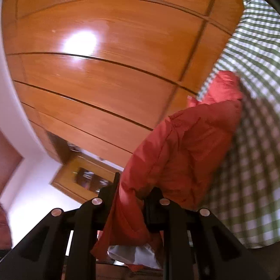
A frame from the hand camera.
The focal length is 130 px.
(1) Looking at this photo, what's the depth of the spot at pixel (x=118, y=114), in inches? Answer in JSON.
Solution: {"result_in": 35}
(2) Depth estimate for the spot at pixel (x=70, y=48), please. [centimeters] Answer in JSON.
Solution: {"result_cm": 56}
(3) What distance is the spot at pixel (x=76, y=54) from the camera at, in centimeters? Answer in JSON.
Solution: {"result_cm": 59}
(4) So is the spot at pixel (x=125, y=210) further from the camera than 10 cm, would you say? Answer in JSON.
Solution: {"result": false}
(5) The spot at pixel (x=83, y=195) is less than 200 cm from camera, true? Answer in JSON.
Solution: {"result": false}
